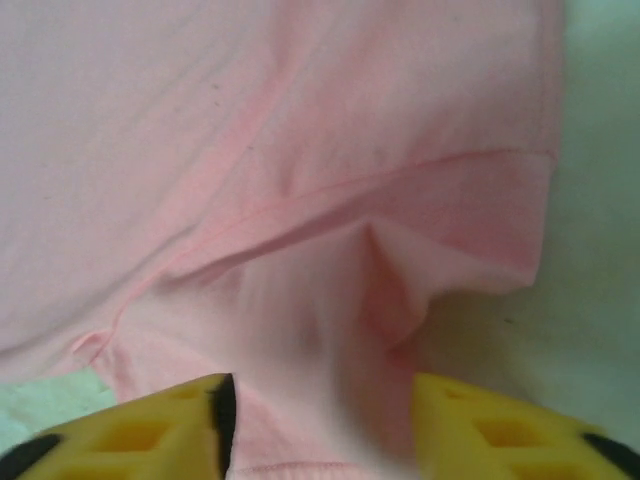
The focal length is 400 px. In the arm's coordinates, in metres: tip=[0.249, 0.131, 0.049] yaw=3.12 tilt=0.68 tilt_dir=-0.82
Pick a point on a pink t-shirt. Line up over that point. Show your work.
Pink t-shirt: at (247, 187)
Going straight down, the gripper lands at: (373, 359)
Offset right in the picture ≈ -0.052 m
Offset up in the picture ≈ 0.058 m
Picture right, in the arm's axes = (cos(yaw), sin(yaw)) = (cos(3.12), sin(3.12)) = (-1.000, 0.022)
Picture up, in the arm's axes = (-sin(yaw), cos(yaw)) = (-0.022, -1.000)
Move = offset right · picture right + offset up · picture up = -0.052 · (-1.000, 0.022) + 0.058 · (-0.022, -1.000) = (0.051, -0.059) m
Target = tip + move = (0.249, 0.131) + (0.051, -0.059) = (0.300, 0.072) m
Length of the move = √(0.051² + (-0.059)²) = 0.078 m
Lined up before the move (within 0.02 m)? 0.078 ≥ 0.02, so no
